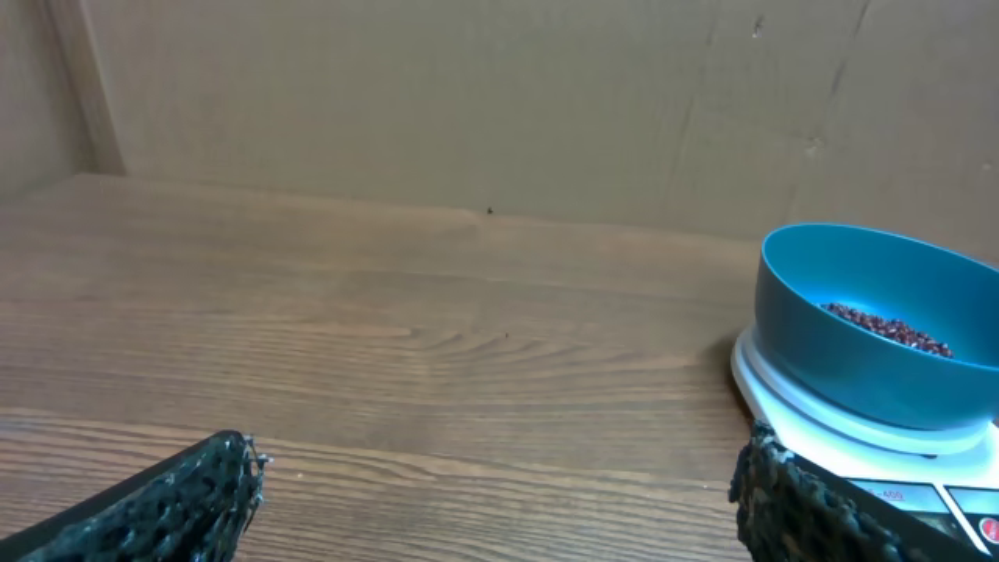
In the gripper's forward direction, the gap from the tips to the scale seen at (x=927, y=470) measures 13.8 centimeters.
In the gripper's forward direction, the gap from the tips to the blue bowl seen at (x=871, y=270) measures 27.7 centimeters.
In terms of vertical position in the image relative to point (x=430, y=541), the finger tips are further up.
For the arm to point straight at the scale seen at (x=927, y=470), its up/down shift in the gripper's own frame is 14.8 centimeters down.
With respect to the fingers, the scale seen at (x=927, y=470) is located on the right.
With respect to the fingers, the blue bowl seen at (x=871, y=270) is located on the right.
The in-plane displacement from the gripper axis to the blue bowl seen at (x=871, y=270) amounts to 28.2 centimeters right and 8.8 centimeters down.
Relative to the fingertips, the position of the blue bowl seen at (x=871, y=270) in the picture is higher.
